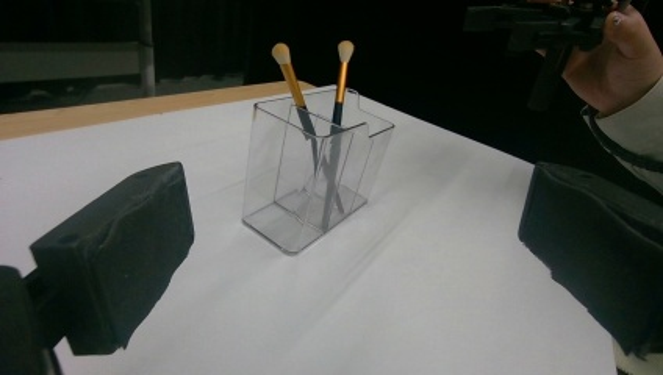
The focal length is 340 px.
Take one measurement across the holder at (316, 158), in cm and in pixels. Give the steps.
Actual size ~ 13.7 cm
Edge pixels: (309, 245), (326, 91)
Size in pixels = sqrt((326 - 309)**2 + (245 - 91)**2) = 155 px
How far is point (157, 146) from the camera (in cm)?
35.7
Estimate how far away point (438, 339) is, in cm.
22.7
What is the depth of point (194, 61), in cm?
243.7
